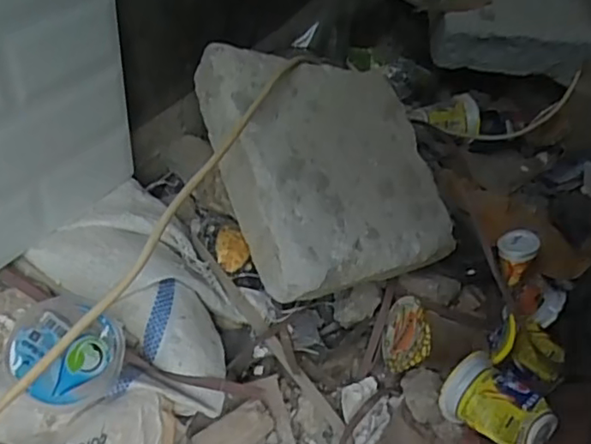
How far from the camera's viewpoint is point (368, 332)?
636mm

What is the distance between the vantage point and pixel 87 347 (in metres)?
0.39

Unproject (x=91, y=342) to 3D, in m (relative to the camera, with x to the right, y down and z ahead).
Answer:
(-0.133, 0.079, 0.394)

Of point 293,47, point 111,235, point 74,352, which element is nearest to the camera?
point 74,352

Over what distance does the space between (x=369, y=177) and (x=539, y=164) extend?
0.44m

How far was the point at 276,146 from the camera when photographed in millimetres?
547

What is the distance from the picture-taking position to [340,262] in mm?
540

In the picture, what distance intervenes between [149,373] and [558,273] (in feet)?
1.53

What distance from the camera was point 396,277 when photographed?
24.91 inches

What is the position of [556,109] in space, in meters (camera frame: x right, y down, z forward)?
(0.379, -0.164, 0.877)

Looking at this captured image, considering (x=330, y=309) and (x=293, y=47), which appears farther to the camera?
(x=293, y=47)

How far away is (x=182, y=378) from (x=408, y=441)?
22.1 centimetres

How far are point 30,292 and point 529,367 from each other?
48.3 cm

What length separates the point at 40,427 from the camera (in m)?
0.43

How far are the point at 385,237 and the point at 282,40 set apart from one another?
0.973 ft

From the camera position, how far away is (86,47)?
46.2 centimetres

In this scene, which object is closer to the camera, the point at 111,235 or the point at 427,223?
the point at 111,235

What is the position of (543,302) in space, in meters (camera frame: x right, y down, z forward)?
(0.264, 0.085, 0.641)

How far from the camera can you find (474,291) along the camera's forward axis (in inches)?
26.81

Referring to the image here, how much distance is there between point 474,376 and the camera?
57.4 cm

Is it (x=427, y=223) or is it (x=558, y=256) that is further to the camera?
(x=558, y=256)

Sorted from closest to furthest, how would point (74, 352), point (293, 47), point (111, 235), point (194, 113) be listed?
point (74, 352) → point (111, 235) → point (194, 113) → point (293, 47)

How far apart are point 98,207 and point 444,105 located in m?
0.54
